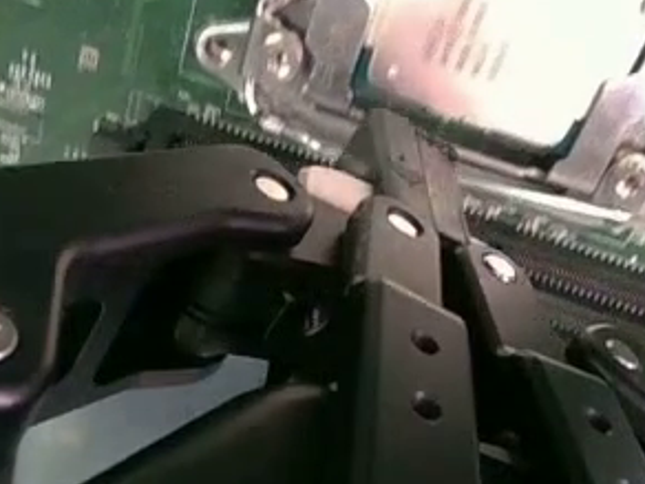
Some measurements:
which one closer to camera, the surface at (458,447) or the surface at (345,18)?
surface at (458,447)
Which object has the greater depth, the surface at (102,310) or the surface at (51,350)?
surface at (102,310)
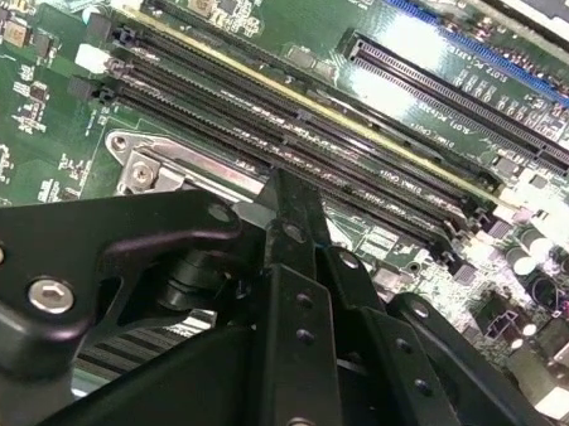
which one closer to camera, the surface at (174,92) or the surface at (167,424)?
surface at (167,424)
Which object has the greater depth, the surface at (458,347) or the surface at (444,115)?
surface at (444,115)
